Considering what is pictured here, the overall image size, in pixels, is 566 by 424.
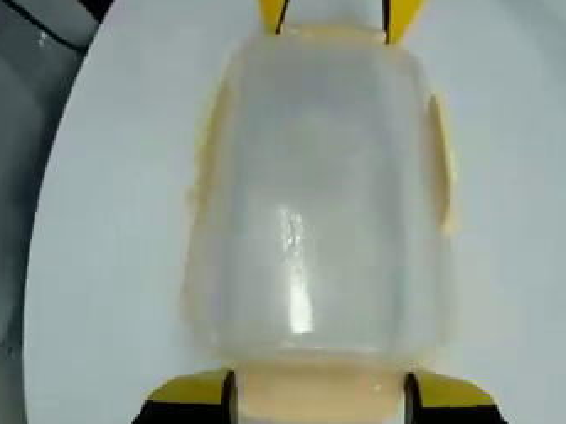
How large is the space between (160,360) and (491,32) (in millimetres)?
431

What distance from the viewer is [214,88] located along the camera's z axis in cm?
26.4

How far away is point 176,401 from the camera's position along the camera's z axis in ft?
0.285

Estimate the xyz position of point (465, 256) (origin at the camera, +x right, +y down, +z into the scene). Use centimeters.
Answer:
(11.8, 2.9, 21.0)

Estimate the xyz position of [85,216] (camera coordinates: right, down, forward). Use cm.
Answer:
(-13.9, 0.2, 22.3)

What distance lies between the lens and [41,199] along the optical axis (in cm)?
22.9

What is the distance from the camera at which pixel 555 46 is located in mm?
316

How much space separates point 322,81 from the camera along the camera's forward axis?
0.648ft

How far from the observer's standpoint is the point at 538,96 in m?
0.273

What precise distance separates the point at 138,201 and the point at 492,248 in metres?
0.241

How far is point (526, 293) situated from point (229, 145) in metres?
0.214

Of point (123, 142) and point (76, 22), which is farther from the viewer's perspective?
point (76, 22)

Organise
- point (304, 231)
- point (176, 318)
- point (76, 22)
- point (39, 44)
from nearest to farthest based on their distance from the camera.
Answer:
point (304, 231), point (176, 318), point (39, 44), point (76, 22)

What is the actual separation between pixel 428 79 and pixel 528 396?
0.259 meters

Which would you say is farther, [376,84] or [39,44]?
[39,44]

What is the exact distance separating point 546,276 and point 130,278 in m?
0.283

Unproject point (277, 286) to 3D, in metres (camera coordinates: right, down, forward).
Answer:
(-0.003, 0.034, 0.158)

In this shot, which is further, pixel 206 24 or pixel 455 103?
pixel 206 24

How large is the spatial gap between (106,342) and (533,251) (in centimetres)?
29.3

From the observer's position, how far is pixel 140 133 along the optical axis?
0.249m

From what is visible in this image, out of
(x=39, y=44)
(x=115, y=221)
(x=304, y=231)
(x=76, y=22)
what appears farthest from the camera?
(x=76, y=22)

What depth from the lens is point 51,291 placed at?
201 mm

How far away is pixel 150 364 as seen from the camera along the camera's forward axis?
185 millimetres
